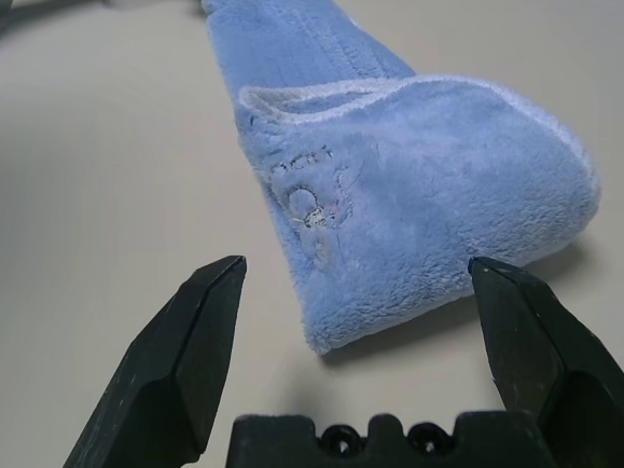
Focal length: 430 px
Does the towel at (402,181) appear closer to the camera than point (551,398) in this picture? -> No.
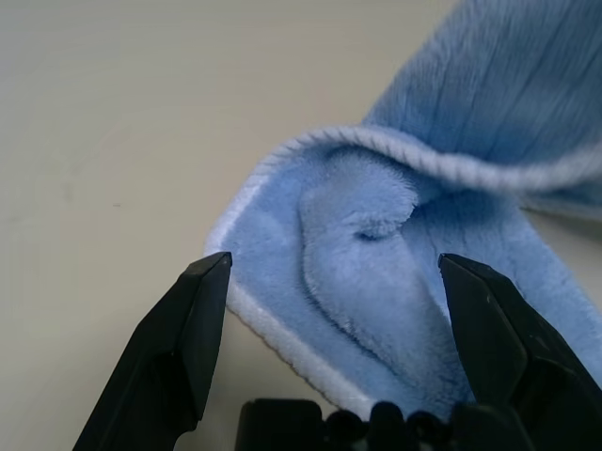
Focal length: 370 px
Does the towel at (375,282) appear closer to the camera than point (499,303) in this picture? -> No.
